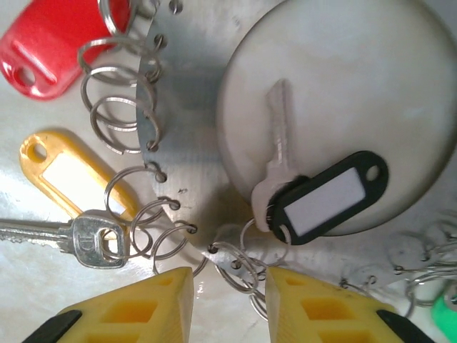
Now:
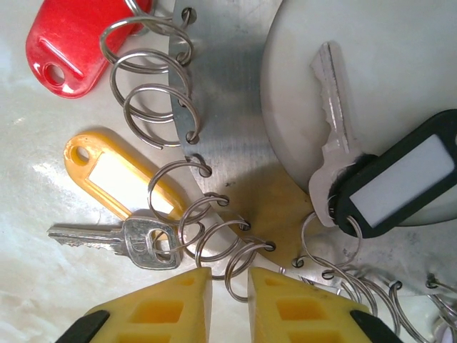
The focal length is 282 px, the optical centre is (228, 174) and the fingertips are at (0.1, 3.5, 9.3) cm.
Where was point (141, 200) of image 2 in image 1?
[94, 201]
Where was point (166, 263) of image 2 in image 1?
[112, 262]
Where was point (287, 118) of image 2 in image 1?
[235, 140]
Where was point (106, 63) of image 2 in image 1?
[79, 72]
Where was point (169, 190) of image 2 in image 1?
[123, 193]
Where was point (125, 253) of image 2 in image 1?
[71, 251]
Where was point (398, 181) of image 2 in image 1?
[322, 198]
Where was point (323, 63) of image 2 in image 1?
[268, 99]
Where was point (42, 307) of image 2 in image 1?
out of view
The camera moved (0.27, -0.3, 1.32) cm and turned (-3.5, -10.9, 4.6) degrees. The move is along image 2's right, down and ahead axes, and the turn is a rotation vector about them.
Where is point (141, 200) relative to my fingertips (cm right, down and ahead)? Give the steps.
In image 1: (94, 201)
Lens distortion: small, but the shift is too small to rely on once the turn is undone
Estimated depth ≈ 10.1 cm
Right of the camera = (x - centre x) * depth / focal length = (141 - 228) * 10.1 / 282 = -3.1 cm
Down from the camera = (y - centre y) * depth / focal length = (200 - 174) * 10.1 / 282 = 0.9 cm
Offset = (right, down, depth) - fingertips = (-3.1, 0.9, 10.1) - (0.1, 3.5, 9.3) = (-3.2, -2.6, 0.8) cm
Between the fingers? no
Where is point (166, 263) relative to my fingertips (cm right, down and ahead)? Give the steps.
In image 1: (112, 262)
Lens distortion: small, but the shift is too small to rely on once the turn is undone
Estimated depth ≈ 10.9 cm
Right of the camera = (x - centre x) * depth / focal length = (166 - 228) * 10.9 / 282 = -2.4 cm
Down from the camera = (y - centre y) * depth / focal length = (263 - 174) * 10.9 / 282 = 3.4 cm
Offset = (right, down, depth) - fingertips = (-2.4, 3.4, 10.9) - (0.1, 3.5, 9.3) = (-2.5, -0.1, 1.6) cm
Between the fingers? maybe
